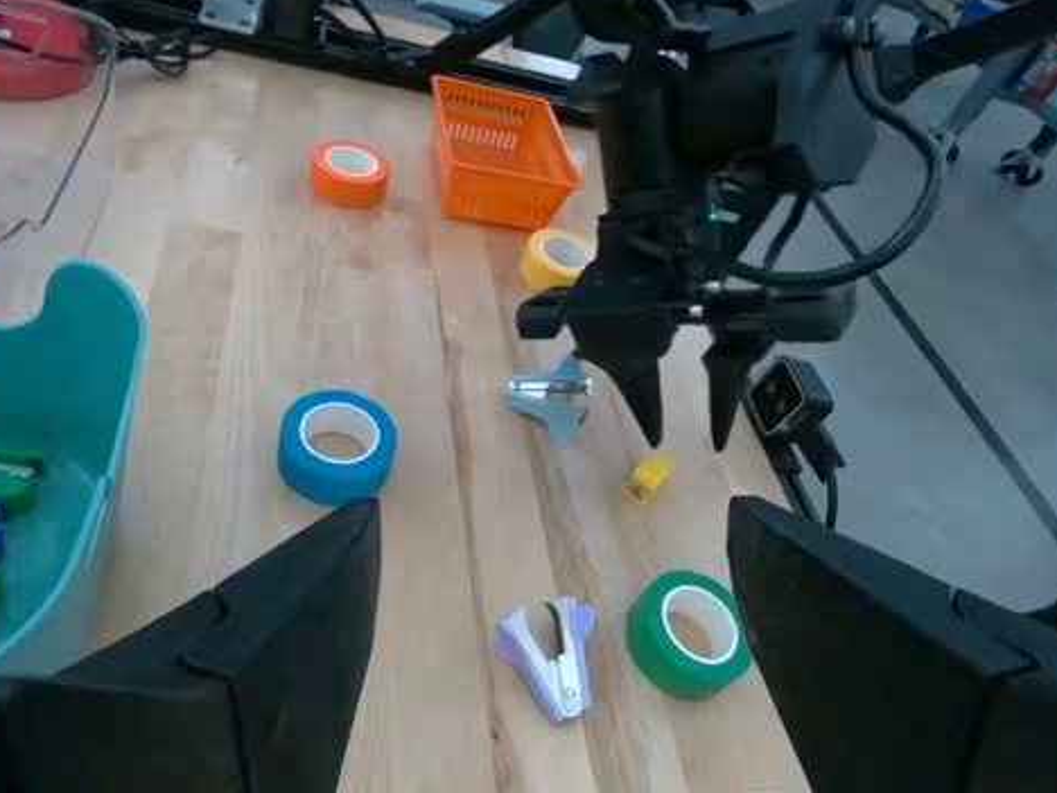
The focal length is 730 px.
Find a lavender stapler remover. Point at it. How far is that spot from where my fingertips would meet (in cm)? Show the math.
Where the fingertips would meet: at (550, 521), depth ≈ 11.0 cm
Lavender stapler remover: at (549, 656), depth ≈ 35.6 cm
Forward = object depth − fingertip depth = 35.6 − 11.0 = 24.6 cm
Right of the fingertips ≈ 2.3 cm
Down from the fingertips ≈ 10.9 cm
Straight-line distance = √(forward² + right² + down²) = √(24.6² + 2.3² + 10.9²) = 27.0 cm
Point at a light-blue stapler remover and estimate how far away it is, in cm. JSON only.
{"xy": [549, 403], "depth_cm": 45.6}
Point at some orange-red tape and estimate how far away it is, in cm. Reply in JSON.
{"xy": [353, 175], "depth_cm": 55.9}
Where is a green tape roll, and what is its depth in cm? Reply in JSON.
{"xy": [685, 631], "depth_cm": 36.9}
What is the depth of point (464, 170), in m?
0.569
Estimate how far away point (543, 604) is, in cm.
37.8
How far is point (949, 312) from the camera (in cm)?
251.9
